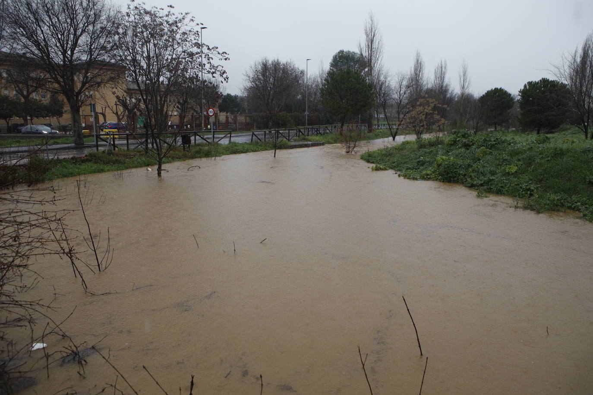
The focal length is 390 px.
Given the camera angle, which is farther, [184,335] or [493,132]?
[493,132]

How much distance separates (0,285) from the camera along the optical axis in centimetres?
286

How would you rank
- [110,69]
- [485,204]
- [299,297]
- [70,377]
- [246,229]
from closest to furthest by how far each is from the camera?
1. [70,377]
2. [299,297]
3. [246,229]
4. [485,204]
5. [110,69]

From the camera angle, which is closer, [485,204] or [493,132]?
[485,204]

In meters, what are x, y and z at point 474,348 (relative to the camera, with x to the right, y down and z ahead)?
(1.44, 1.22, 3.13)

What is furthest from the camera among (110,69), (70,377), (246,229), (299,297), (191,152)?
(110,69)

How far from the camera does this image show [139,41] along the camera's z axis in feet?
43.4

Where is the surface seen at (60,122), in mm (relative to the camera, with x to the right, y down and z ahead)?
(-24049, -7635, 39562)

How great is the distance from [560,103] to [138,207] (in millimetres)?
22333

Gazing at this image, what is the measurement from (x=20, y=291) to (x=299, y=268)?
291 centimetres

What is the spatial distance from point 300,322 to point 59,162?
11.0m

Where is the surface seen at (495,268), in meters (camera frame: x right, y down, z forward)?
(2.38, 0.86, 4.65)

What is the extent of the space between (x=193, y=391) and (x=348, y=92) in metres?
26.2

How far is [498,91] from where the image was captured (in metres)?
27.2

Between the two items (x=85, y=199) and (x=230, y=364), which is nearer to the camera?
(x=230, y=364)

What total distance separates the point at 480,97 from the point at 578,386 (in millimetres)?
28707

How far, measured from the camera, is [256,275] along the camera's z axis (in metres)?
4.46

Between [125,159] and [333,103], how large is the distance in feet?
57.7

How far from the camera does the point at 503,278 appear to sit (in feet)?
14.4

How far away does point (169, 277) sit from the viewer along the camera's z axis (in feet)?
14.4

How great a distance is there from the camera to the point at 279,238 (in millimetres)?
5754

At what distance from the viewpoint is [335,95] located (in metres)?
27.5

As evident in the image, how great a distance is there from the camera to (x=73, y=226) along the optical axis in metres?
6.07
